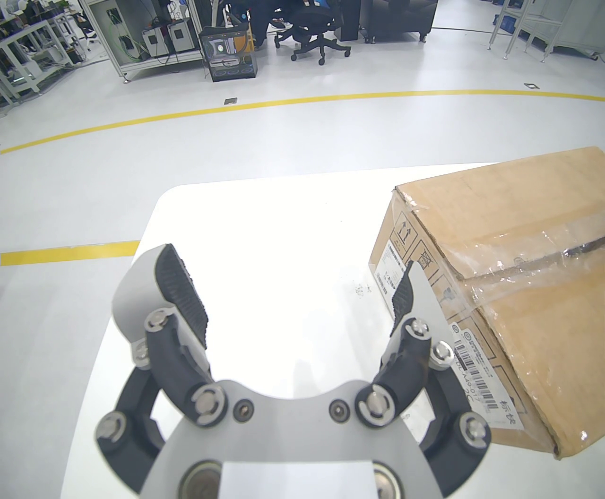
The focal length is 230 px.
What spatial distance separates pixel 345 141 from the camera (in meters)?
1.60

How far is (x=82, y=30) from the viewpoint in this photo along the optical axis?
3.49 metres

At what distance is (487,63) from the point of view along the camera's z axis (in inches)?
89.87

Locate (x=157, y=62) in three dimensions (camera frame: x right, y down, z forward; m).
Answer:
(-1.584, -2.193, 2.442)

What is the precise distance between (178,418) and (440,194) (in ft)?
1.31

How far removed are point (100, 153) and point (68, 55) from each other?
3.50 meters

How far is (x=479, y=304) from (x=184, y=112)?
2511mm

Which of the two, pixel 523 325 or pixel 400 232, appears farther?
pixel 400 232

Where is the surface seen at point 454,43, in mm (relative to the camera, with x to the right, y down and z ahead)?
(2064, -2691, 2639)

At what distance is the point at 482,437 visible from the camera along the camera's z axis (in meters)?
0.06

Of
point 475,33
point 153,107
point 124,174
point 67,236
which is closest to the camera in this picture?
point 67,236

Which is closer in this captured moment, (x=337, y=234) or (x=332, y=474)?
(x=332, y=474)

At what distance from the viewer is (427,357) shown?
0.07m

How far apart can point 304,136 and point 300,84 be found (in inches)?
36.01

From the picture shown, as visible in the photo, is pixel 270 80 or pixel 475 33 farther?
pixel 475 33

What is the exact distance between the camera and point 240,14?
2508 mm

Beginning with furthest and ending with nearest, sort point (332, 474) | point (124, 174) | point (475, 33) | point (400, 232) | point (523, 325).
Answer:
point (475, 33) → point (124, 174) → point (400, 232) → point (523, 325) → point (332, 474)

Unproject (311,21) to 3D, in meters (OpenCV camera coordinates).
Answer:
(0.185, -2.442, 2.244)

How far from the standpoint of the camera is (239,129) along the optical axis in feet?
5.80

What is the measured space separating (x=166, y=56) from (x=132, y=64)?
418 mm

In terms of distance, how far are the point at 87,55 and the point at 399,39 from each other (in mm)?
5072

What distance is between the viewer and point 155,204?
1372 mm

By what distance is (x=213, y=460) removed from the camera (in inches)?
2.04
